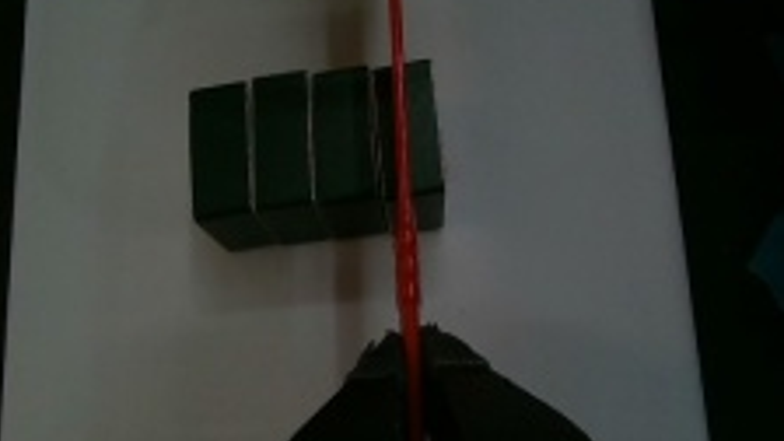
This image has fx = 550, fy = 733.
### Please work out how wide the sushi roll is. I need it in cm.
2.0

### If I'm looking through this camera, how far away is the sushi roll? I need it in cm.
18.6

